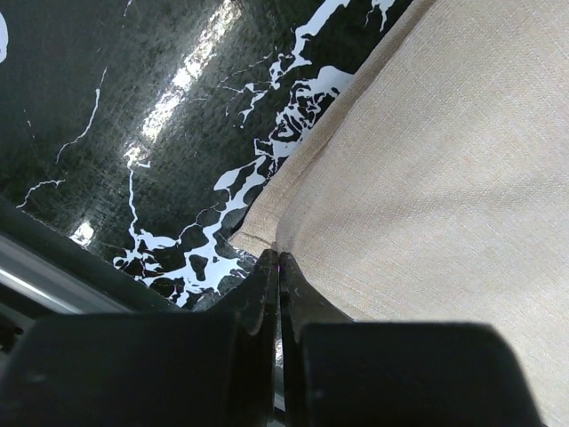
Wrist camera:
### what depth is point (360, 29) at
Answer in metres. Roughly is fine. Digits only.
0.14

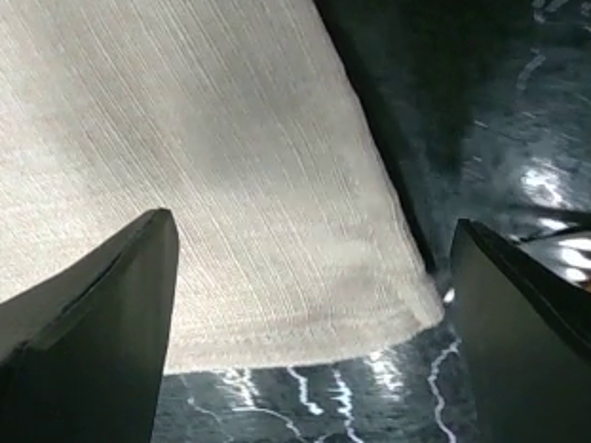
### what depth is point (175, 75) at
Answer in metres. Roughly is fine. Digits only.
0.15

